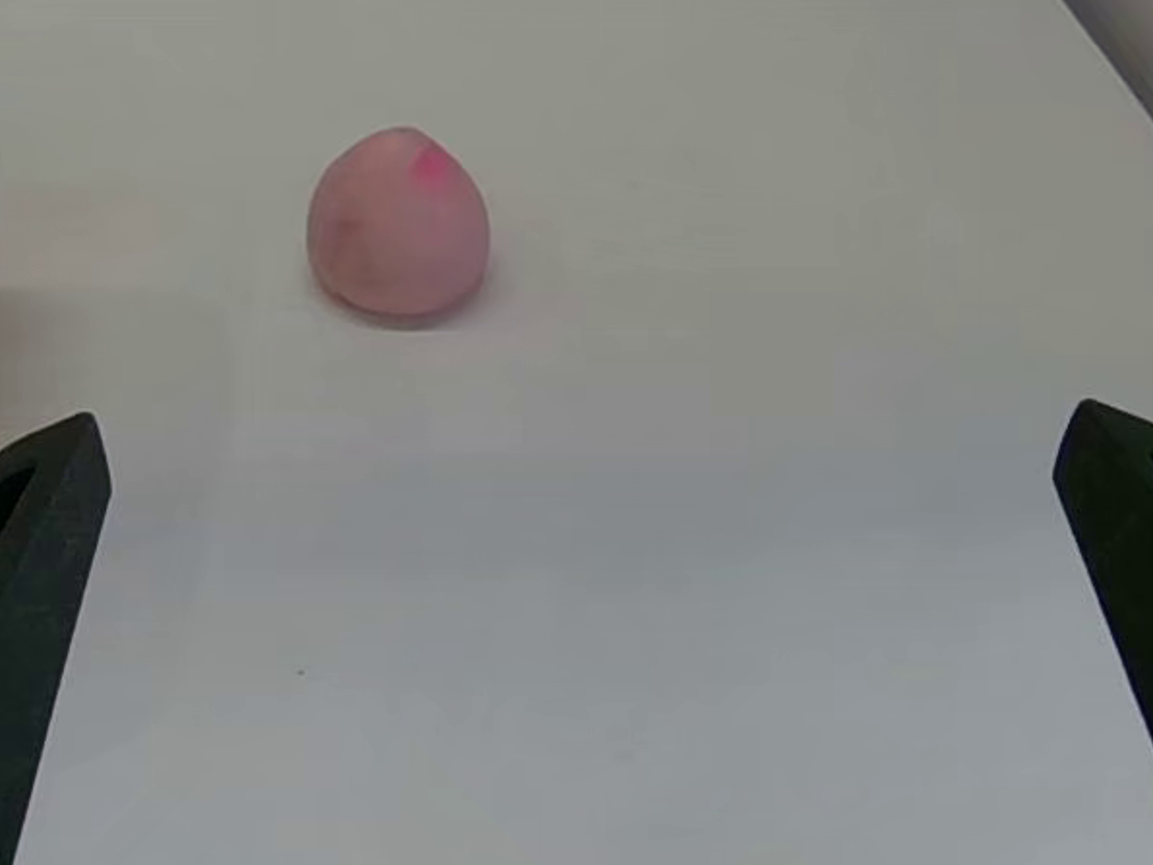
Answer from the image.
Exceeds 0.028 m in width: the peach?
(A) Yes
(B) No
A

